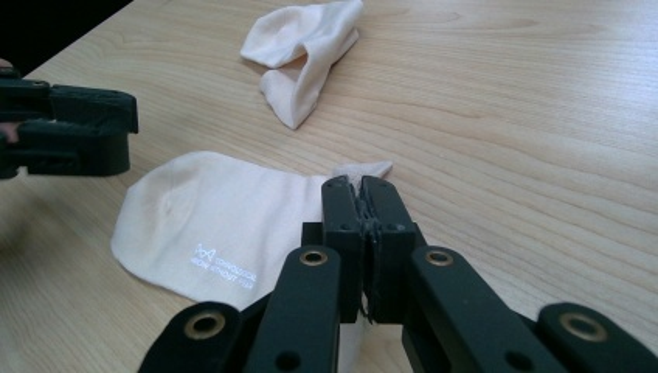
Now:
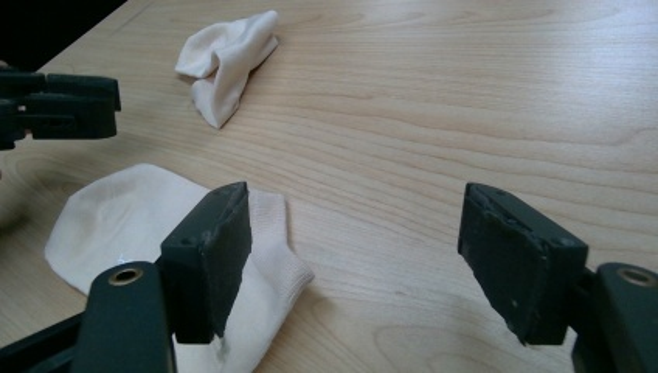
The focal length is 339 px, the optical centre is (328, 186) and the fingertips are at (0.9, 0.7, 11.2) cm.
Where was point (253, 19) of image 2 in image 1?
[335, 7]
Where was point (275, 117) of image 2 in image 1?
[361, 124]
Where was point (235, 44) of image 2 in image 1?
[321, 35]
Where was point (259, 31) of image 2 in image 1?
[346, 23]
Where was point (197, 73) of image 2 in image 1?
[268, 62]
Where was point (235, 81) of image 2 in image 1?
[317, 78]
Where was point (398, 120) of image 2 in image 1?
[514, 150]
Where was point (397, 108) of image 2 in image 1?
[512, 135]
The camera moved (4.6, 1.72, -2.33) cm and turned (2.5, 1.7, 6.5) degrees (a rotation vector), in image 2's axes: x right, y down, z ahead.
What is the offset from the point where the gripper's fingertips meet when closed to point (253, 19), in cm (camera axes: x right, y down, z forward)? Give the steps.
Same point in image 1: (335, 7)
Lens distortion: small
Without the rotation = (335, 7) rotated by (-2.5, -1.7, -6.5) degrees = (306, 26)
Disparity in x = 306 - 253 = 53 px
Pixels from centre = 306 - 328 = -22 px
Depth = (focal length * move right - pixels from centre * move ahead) / disparity = (339 * 4.6 - (-22) * (-2.33)) / 53 = (1559.4 - 51.26) / 53 = 1508.14 / 53 = 28.5 cm
Right of the camera = (x - centre x) * depth / focal length = (253 - 328) * 28.5 / 339 = -6.3 cm
Down from the camera = (y - centre y) * depth / focal length = (19 - 186) * 28.5 / 339 = -14.0 cm
From the fingertips = (right, down, depth) - fingertips = (-6.3, -14.0, 28.5) - (0.9, 0.7, 11.2) = (-7.2, -14.7, 17.3) cm
Between the fingers? no
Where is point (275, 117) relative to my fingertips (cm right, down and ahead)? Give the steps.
Same point in image 1: (361, 124)
Lens distortion: small
Without the rotation = (361, 124) rotated by (-2.5, -1.7, -6.5) degrees = (344, 137)
Disparity in x = 344 - 275 = 69 px
Pixels from centre = 344 - 328 = 16 px
Depth = (focal length * move right - pixels from centre * move ahead) / disparity = (339 * 4.6 - 16 * (-2.33)) / 69 = (1559.4 - (-37.28)) / 69 = 1596.68 / 69 = 23.1 cm
Right of the camera = (x - centre x) * depth / focal length = (275 - 328) * 23.1 / 339 = -3.6 cm
Down from the camera = (y - centre y) * depth / focal length = (117 - 186) * 23.1 / 339 = -4.7 cm
From the fingertips = (right, down, depth) - fingertips = (-3.6, -4.7, 23.1) - (0.9, 0.7, 11.2) = (-4.5, -5.4, 11.9) cm
Between the fingers? no
